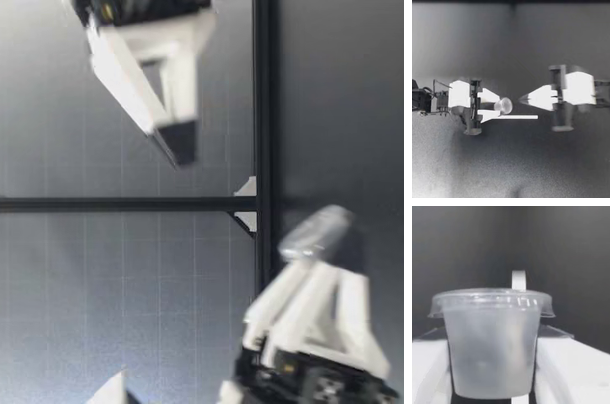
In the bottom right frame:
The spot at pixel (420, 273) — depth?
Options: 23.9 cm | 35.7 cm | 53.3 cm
23.9 cm
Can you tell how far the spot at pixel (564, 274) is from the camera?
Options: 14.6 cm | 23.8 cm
23.8 cm
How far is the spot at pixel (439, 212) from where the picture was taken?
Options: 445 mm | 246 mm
246 mm
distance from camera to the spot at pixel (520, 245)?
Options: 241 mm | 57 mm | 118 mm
241 mm
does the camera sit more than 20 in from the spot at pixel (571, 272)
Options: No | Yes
No
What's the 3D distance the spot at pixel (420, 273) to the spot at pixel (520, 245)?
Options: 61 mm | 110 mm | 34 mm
61 mm
